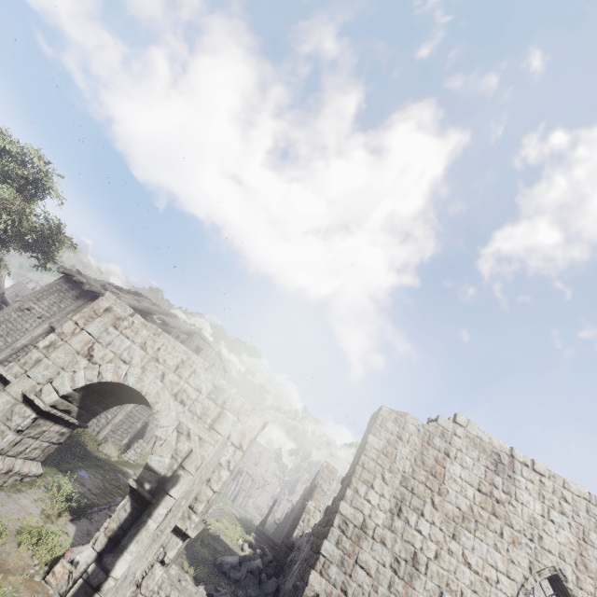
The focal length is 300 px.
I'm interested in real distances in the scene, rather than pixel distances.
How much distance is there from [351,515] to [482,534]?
4.12 m

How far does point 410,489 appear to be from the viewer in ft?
31.1

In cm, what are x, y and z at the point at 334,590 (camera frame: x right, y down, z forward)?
(93, 758, 774)

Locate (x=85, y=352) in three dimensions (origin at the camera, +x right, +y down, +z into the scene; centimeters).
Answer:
(-710, 179, 994)

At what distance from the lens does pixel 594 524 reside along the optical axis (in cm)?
935

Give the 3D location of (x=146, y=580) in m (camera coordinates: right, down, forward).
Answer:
(-3.70, 6.89, 7.29)

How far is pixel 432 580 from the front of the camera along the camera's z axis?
8258 millimetres

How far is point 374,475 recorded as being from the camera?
9320 mm

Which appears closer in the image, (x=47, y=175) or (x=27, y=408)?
(x=27, y=408)

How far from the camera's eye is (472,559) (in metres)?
8.63

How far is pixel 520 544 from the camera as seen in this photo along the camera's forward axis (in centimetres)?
893

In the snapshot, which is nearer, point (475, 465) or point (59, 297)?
point (475, 465)

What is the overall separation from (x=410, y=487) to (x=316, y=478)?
1501 cm

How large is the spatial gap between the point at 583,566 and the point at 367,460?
6697 mm

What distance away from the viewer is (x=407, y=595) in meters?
8.03

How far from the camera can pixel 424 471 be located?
32.1ft

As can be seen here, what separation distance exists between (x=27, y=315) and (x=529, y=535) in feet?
83.4

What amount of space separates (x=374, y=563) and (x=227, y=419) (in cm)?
576

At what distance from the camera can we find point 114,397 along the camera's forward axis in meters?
10.9

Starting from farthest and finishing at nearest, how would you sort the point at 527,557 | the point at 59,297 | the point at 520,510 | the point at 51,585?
the point at 59,297
the point at 520,510
the point at 527,557
the point at 51,585

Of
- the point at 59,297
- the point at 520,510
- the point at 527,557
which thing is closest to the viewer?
the point at 527,557

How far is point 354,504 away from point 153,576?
18.1 feet

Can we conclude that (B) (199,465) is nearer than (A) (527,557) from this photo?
Yes
